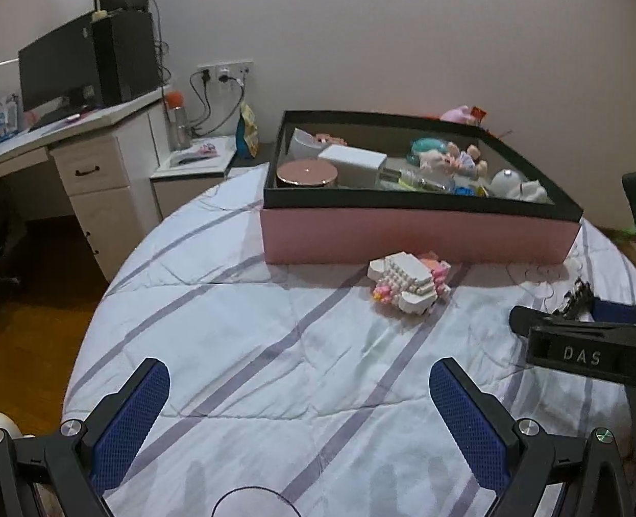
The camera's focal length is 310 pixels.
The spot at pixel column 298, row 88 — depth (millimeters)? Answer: 1195 millimeters.
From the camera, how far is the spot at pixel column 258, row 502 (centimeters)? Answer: 10.1 centimeters.
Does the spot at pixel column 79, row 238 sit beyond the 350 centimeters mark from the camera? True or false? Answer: False.
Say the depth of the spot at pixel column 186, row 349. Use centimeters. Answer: 16.1 centimeters.
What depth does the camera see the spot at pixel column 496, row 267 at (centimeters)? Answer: 22.9 centimeters.
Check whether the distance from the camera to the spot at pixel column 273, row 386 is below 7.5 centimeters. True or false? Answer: False.
